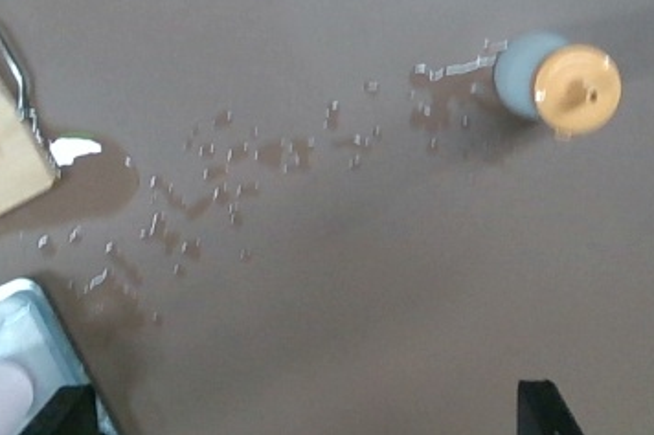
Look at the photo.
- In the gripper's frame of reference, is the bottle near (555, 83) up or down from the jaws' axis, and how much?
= Up 5.8 cm
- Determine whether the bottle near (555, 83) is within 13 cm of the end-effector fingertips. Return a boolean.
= False
